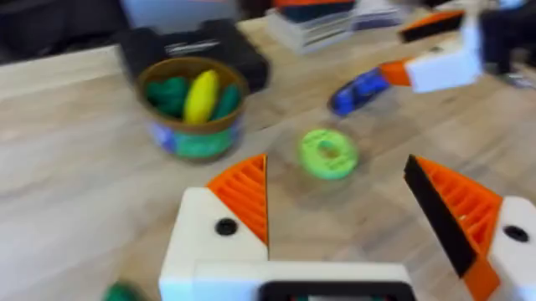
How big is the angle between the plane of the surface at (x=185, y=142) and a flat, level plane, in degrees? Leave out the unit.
86

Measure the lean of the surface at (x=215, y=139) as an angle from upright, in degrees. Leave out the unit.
3

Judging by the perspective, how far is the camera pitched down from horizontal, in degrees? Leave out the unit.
50

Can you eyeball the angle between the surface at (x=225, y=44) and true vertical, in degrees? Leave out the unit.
88

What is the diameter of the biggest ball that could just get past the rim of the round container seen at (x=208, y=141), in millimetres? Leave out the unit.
127

